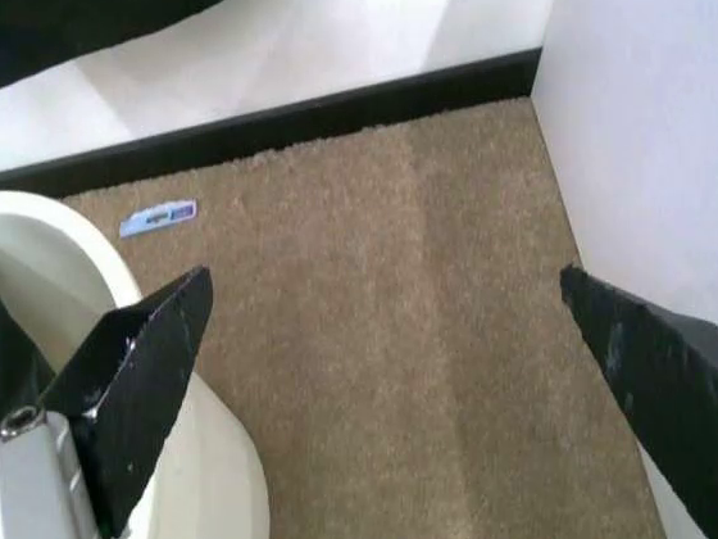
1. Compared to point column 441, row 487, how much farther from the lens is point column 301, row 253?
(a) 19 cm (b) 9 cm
b
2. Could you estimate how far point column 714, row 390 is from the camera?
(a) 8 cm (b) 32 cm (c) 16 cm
a
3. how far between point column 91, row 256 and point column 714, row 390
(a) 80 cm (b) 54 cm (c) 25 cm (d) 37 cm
c
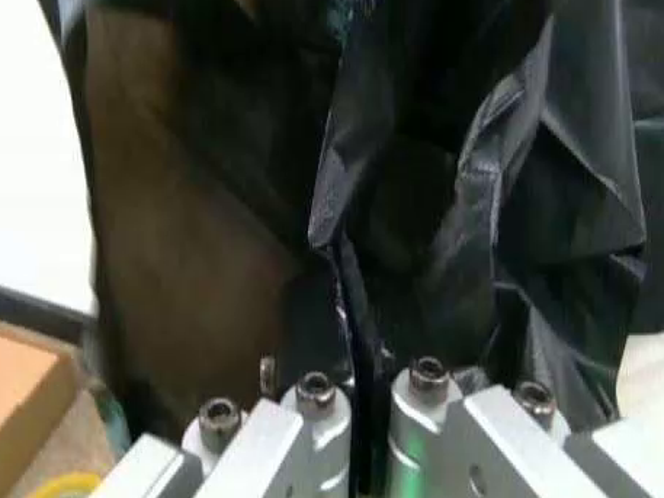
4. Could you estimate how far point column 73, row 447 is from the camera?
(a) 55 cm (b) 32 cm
a
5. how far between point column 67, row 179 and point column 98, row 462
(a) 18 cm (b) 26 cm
b
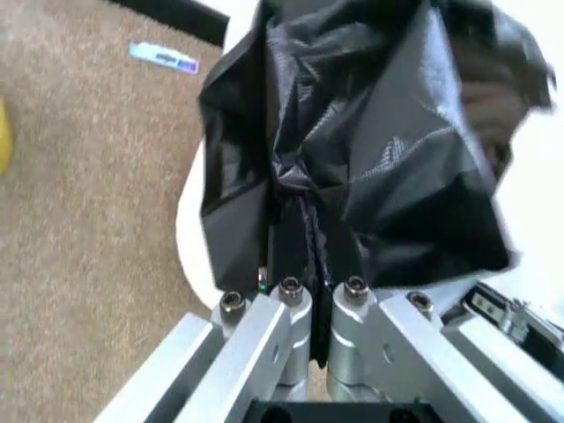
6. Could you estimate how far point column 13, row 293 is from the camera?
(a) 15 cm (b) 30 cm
b
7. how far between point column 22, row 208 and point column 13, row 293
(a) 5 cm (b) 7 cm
b
